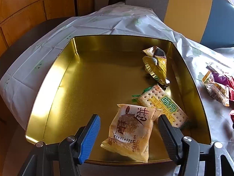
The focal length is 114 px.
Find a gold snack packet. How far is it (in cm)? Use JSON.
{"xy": [156, 65], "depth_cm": 21.9}
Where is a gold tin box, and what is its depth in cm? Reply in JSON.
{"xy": [86, 74], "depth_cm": 24.7}
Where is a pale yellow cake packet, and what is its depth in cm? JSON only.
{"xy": [131, 128], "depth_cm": 15.2}
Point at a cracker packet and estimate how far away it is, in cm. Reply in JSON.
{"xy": [163, 104], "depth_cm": 18.6}
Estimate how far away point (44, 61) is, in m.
0.275
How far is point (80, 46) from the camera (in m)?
0.286
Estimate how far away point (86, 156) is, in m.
0.066
